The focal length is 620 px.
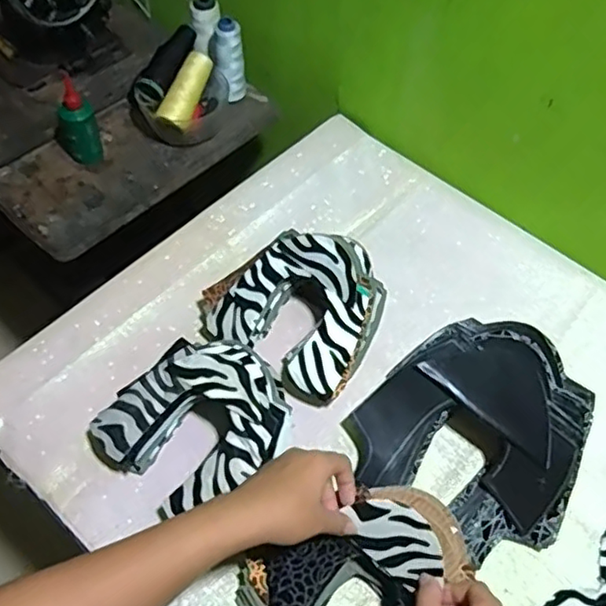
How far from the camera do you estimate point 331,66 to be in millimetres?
854

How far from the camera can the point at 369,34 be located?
0.774 meters

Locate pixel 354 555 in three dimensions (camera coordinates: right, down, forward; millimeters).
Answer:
(43, 208, 508)

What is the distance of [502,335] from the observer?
1.933 ft

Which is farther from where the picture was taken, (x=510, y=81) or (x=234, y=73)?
(x=234, y=73)

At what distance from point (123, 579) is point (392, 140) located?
0.673 m

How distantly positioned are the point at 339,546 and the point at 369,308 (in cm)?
23.3

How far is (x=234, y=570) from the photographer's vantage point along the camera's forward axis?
1.780ft

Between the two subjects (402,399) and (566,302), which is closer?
(402,399)

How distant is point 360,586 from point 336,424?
0.512ft

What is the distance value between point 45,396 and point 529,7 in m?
0.613

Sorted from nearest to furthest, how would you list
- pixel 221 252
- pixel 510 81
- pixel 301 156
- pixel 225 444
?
pixel 225 444 < pixel 510 81 < pixel 221 252 < pixel 301 156

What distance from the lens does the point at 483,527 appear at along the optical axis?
1.821 ft

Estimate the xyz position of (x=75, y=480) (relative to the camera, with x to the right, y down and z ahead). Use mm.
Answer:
(-214, 167, 579)

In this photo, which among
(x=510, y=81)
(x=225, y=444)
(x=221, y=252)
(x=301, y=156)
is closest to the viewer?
(x=225, y=444)

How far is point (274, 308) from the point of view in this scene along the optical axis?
675 mm

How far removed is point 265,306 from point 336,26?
1.308 ft

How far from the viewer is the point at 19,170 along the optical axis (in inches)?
31.62

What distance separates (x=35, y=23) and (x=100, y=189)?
0.768 ft

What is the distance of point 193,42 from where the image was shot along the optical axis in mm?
847

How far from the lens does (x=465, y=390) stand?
1.891 ft

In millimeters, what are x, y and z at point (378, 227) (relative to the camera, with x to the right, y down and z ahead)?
(95, -95, 779)

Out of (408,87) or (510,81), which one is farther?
(408,87)
